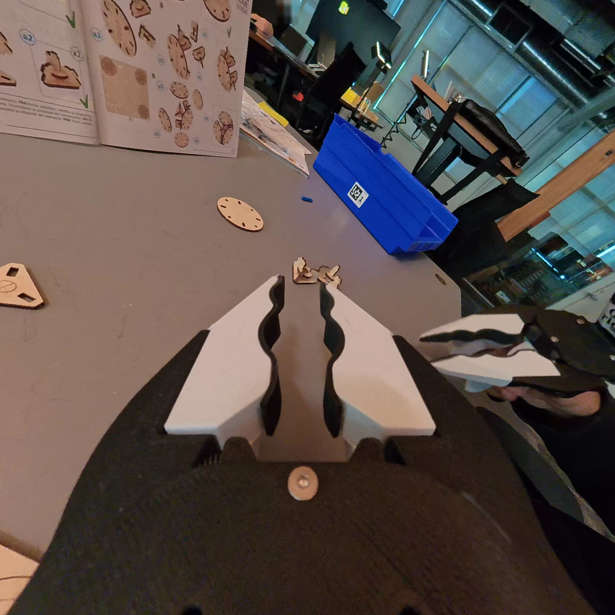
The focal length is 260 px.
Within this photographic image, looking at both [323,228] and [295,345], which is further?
[323,228]

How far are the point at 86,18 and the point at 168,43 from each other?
6.7 cm

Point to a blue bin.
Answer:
[382, 186]

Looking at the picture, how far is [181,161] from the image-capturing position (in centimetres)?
29.0

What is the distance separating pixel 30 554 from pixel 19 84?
0.906 feet

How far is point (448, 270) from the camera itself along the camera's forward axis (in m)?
1.829

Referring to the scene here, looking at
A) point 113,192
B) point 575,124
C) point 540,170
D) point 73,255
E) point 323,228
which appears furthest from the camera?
point 540,170

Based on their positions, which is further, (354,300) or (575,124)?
(575,124)

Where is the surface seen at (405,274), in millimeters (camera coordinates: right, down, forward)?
(183, -62, 480)

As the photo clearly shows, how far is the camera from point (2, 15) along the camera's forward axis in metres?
0.162

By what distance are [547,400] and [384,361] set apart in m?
0.297

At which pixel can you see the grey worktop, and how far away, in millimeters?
[133,266], 177 millimeters

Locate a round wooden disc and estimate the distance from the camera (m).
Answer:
(240, 214), 0.287 m

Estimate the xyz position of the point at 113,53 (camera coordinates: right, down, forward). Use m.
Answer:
(-0.158, -0.207, 0.210)

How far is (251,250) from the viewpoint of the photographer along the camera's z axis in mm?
262

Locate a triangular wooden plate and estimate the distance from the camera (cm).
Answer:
[18,288], 13.0 cm

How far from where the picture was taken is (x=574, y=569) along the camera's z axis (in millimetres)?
202

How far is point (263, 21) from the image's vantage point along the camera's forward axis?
2.022 meters

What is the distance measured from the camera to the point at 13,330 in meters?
0.122

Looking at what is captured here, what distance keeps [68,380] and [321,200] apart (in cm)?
43.6

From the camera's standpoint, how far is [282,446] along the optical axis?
0.160 meters

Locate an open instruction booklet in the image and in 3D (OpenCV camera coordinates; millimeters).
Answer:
(126, 76), at (-156, -200, 223)
